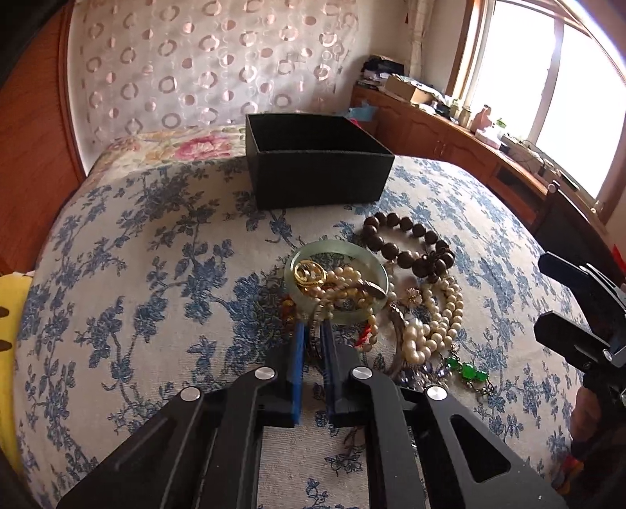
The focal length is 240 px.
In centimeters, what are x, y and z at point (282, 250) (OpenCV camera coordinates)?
(-2.3, -1.2, 18.2)

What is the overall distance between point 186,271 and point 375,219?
0.158 meters

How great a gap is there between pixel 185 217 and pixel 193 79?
1912 millimetres

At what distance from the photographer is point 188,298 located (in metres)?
0.143

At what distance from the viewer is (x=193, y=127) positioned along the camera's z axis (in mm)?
1560

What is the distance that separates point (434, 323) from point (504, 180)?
1.305 meters

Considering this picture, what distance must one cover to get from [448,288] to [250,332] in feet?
0.500

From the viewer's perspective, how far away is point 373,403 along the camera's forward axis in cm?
6.1

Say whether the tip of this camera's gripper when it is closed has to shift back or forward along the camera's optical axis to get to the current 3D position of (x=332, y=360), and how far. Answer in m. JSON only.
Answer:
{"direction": "back", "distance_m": 0.045}

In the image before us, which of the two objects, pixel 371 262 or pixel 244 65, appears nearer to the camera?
pixel 371 262

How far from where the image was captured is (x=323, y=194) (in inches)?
8.46

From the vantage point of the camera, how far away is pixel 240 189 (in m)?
0.228

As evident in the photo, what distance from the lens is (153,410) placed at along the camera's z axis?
0.305 feet

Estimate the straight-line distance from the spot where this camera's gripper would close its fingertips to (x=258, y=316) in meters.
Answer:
0.036

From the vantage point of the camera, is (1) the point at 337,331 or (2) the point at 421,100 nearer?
(1) the point at 337,331

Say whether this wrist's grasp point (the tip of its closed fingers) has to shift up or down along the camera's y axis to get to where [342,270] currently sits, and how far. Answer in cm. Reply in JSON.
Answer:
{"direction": "up", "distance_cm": 3.2}

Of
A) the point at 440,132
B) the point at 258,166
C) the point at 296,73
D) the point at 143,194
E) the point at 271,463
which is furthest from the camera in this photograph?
the point at 296,73

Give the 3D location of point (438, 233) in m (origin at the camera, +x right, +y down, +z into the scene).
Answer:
(0.133, -0.035, 0.228)

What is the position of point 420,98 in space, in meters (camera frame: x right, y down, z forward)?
(0.780, -1.216, 1.308)

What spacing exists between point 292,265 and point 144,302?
0.108m

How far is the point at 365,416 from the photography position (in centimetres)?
6.3

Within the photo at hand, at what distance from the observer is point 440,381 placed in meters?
0.127

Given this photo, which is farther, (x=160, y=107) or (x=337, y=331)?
(x=160, y=107)

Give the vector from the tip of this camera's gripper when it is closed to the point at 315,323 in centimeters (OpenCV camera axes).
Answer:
(0.2, -0.2, 0.4)

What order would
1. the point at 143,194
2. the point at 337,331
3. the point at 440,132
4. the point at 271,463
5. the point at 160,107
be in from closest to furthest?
1. the point at 271,463
2. the point at 337,331
3. the point at 143,194
4. the point at 440,132
5. the point at 160,107

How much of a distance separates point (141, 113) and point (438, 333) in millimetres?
2195

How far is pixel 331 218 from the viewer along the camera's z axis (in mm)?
215
